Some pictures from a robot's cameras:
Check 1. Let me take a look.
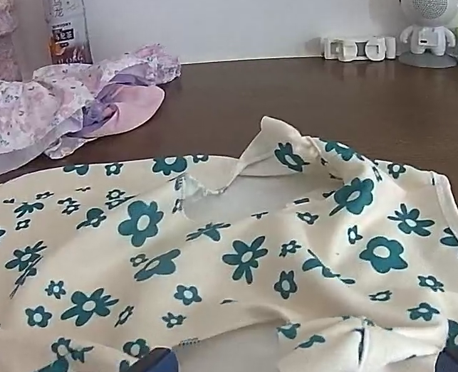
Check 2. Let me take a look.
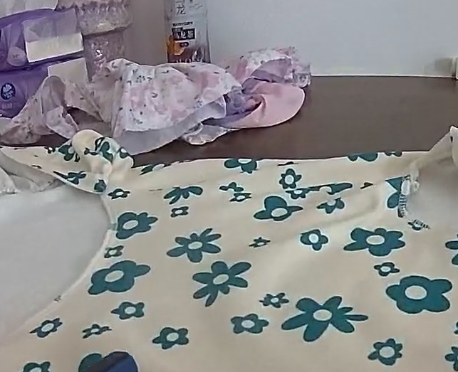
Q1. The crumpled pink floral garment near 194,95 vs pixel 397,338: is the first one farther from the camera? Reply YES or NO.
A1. YES

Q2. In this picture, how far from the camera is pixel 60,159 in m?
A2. 0.430 metres

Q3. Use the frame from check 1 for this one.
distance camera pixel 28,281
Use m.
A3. 0.293 metres

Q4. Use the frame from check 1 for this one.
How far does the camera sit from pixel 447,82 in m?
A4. 0.619 metres

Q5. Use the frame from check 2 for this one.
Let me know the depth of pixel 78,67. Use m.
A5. 0.703 metres

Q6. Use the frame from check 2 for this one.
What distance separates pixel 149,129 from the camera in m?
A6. 0.465 metres

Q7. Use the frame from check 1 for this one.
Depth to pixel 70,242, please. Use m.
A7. 0.320 metres

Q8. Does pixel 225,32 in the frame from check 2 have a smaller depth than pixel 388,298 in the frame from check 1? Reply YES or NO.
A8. NO

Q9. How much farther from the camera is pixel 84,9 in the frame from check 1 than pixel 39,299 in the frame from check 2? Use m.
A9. 0.544 metres

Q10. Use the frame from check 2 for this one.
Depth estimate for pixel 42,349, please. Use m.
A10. 0.209 metres

